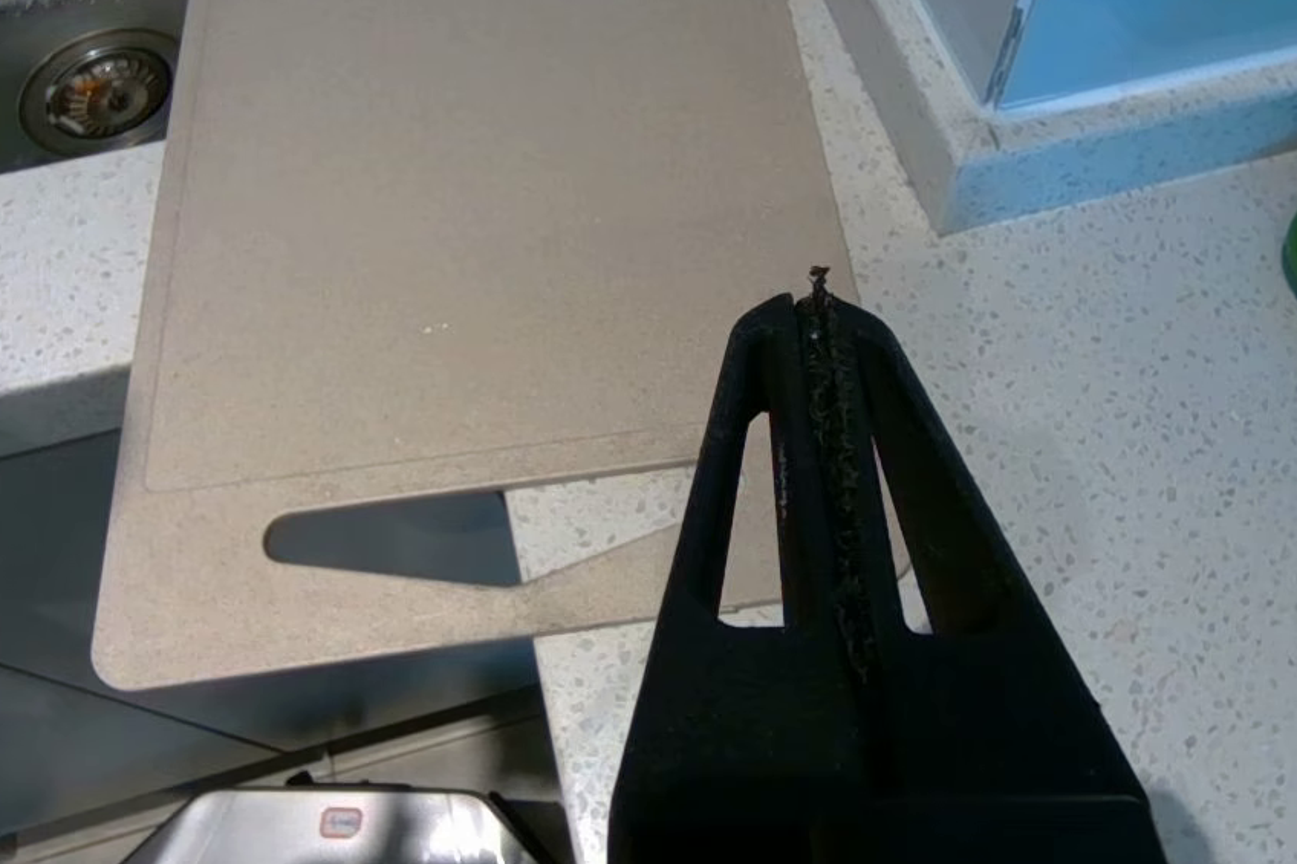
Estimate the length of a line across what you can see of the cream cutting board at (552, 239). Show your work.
Actual span ≈ 25.0 cm
Edge pixels: (145, 278), (835, 212)
Span in pixels = √((835 − 145)² + (278 − 212)²) = 693 px
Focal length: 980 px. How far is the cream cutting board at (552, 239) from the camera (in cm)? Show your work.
Depth = focal length × actual span ÷ span in pixels = 980 × 25.0 ÷ 693 = 35.4 cm
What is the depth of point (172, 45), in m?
0.690
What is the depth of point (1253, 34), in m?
0.316
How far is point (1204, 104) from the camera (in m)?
0.323
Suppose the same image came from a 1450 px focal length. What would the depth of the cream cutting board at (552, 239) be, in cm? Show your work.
Depth = focal length × actual span ÷ span in pixels = 1450 × 25.0 ÷ 693 = 52.3 cm
